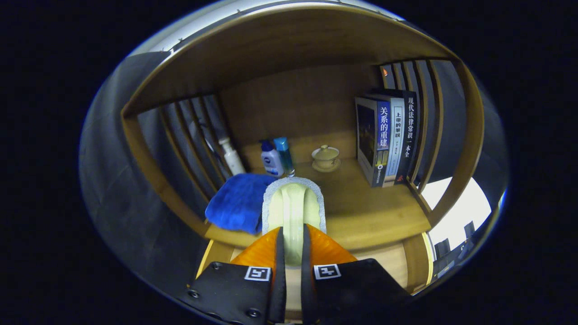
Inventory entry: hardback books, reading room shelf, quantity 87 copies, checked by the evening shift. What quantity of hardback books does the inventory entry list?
The entry lists 87 copies.

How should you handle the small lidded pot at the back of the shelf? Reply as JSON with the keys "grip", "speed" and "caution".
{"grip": "gentle, around the body", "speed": "slow", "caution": "keep it upright so the lid does not slide off"}

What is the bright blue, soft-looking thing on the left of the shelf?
A folded cloth or towel.

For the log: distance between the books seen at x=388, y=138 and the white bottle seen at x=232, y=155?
Just about 447 mm.

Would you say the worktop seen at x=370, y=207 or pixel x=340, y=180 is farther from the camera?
That would be pixel x=340, y=180.

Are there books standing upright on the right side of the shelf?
Yes, there are.

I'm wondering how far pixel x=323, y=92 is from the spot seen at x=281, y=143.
roughly 229 mm

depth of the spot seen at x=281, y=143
419 mm.

